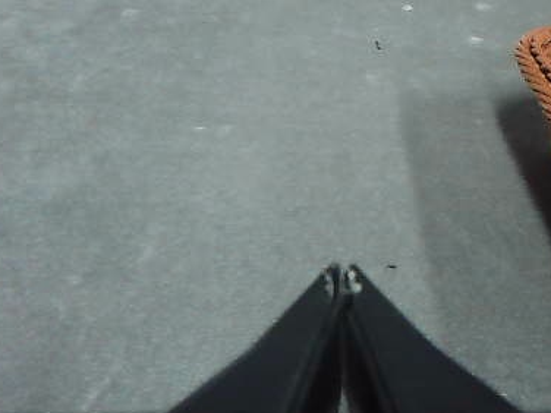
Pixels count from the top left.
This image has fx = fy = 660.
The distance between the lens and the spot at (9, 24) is 55.2 centimetres.
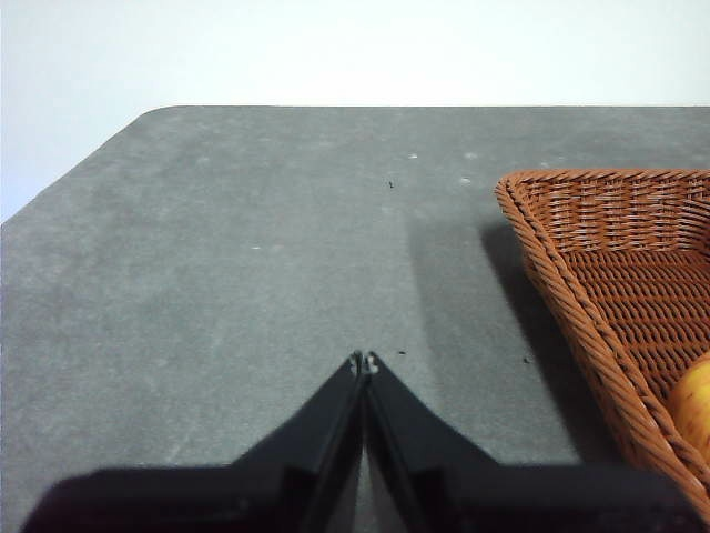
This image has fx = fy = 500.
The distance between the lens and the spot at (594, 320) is 23.2 centimetres.
